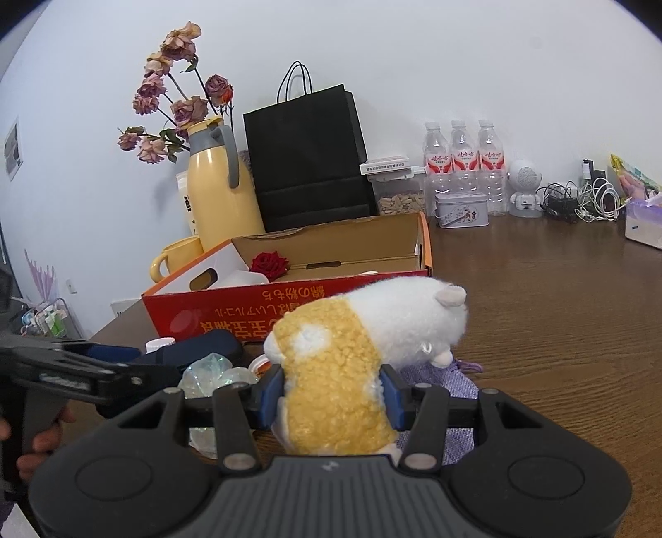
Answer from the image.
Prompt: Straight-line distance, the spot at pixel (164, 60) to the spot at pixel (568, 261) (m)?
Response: ~0.884 m

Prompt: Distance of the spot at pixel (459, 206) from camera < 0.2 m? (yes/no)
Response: no

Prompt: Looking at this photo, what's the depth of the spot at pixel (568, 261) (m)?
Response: ~0.347 m

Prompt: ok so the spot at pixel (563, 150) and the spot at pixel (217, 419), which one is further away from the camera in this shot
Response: the spot at pixel (563, 150)

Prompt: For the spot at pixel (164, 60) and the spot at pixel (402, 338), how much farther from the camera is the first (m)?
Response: ~0.318 m

